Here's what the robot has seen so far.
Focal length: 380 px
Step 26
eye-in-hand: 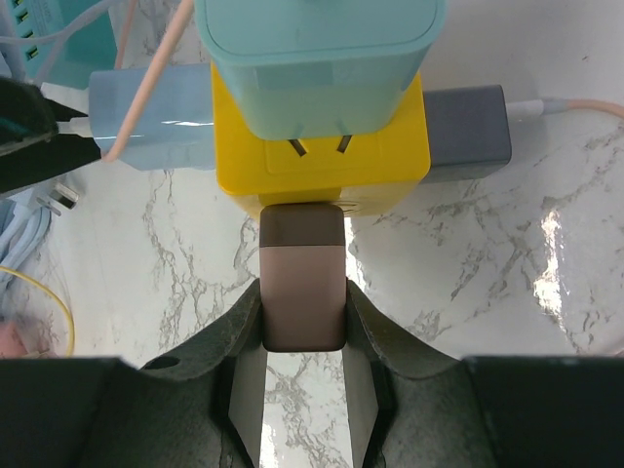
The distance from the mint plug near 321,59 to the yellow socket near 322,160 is 3.7 cm.
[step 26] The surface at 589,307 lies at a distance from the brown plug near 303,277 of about 11.3 cm.
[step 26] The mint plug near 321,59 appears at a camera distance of 6.7 cm.
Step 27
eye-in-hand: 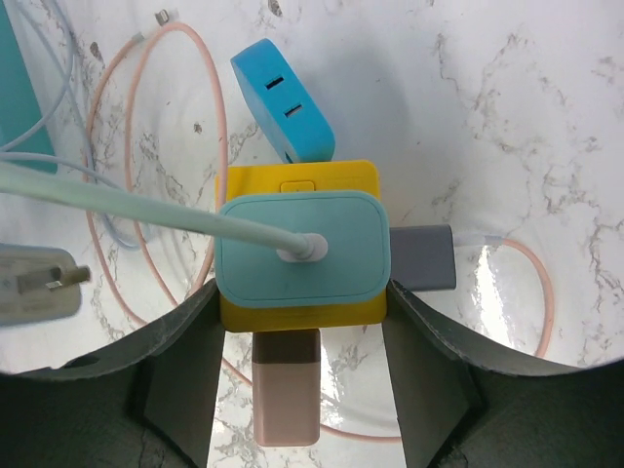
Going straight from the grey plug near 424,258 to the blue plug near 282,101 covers 8.3 cm.
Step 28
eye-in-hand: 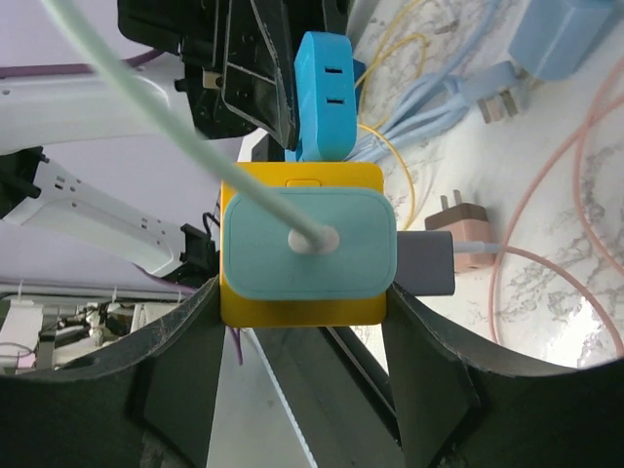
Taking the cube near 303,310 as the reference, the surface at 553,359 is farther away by 10.3 cm.
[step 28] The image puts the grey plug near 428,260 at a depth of 15.7 cm.
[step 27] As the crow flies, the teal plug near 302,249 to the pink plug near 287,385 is 6.7 cm.
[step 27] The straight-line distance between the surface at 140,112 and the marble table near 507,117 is 21.2 cm.
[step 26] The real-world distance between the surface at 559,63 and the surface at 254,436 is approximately 15.9 cm.
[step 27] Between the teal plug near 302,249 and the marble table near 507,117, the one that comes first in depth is the teal plug.
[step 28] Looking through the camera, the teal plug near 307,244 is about 10.5 cm away.
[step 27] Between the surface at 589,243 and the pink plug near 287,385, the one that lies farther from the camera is the surface at 589,243.
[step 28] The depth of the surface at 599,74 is 22.6 cm.
